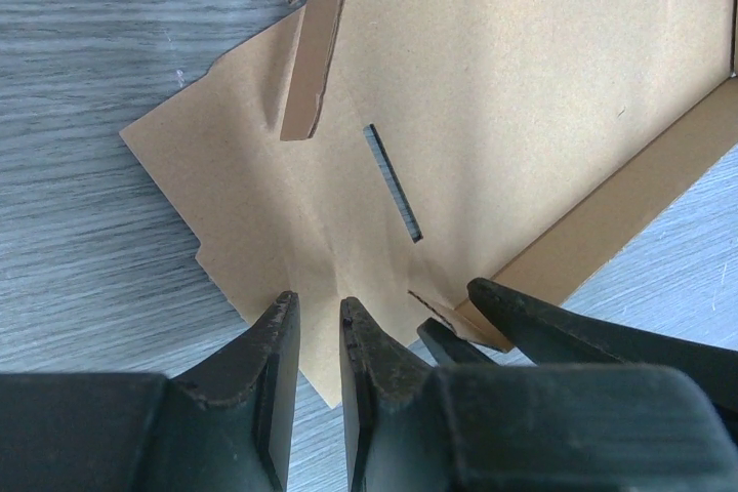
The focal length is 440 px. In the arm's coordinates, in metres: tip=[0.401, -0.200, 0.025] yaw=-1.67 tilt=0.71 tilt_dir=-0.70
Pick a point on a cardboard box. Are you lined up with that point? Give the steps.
Cardboard box: pixel (515, 94)
Spot straight below the gripper: (307, 294)
Offset right in the image ≈ 0.086 m
Offset up in the image ≈ 0.068 m
Image right, in the arm's axes = (cos(yaw), sin(yaw)) = (cos(-1.67), sin(-1.67)) = (-0.099, -0.995)
Image up, in the arm's axes = (-sin(yaw), cos(yaw)) = (0.995, -0.099)
Move = offset right · image right + offset up · image up = 0.086 · (-0.099, -0.995) + 0.068 · (0.995, -0.099) = (0.059, -0.092) m
Target = tip + move = (0.401, -0.200) + (0.059, -0.092) = (0.460, -0.292) m
Distance to move = √(0.059² + (-0.092)²) = 0.109 m
Lined up (within 0.02 m)? 0.109 ≥ 0.02, so no
